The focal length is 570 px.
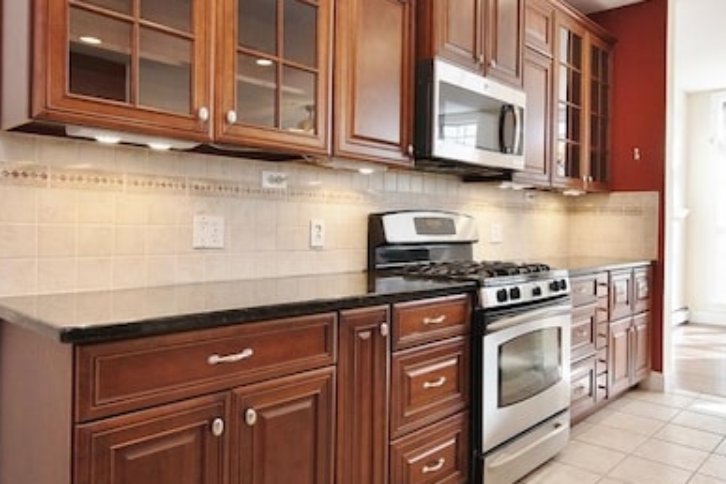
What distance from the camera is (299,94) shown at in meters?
2.05

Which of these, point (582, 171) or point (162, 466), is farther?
point (582, 171)

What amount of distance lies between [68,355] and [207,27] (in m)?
1.02

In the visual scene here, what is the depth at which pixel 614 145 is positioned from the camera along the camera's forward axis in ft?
13.0

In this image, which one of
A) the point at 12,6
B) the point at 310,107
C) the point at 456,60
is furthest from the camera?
the point at 456,60

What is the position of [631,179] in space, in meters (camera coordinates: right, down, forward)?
(1.89, -0.44, 3.84)

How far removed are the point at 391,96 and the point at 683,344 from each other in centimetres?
451

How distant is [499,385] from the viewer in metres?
2.34

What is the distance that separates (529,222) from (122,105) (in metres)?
2.84

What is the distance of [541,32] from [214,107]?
2257 millimetres

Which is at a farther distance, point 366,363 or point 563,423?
point 563,423

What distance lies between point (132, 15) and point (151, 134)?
32 centimetres

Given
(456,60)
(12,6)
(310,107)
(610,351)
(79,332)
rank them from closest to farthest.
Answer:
1. (79,332)
2. (12,6)
3. (310,107)
4. (456,60)
5. (610,351)

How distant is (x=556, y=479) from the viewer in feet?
8.23

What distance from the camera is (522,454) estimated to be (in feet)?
7.99

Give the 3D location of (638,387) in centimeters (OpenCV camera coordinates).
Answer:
(193, 102, 383)

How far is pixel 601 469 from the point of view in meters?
2.59

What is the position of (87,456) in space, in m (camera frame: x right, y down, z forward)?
(-0.58, 0.46, 1.31)

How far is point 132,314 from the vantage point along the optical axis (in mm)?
1438

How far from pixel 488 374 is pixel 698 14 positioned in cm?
347

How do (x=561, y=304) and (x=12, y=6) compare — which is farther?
(x=561, y=304)

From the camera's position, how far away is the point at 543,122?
3310 millimetres

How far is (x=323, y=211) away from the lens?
2531 millimetres
